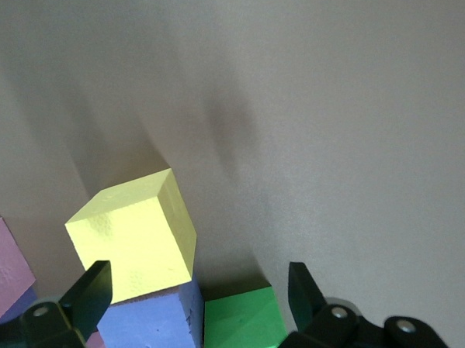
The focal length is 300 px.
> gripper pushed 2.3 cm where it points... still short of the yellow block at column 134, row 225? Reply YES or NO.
NO.
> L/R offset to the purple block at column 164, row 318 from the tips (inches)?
1.0 in to the left.
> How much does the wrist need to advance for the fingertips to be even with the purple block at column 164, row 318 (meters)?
0.024 m.
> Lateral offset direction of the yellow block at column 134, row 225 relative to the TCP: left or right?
Left.
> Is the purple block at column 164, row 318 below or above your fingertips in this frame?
Below.
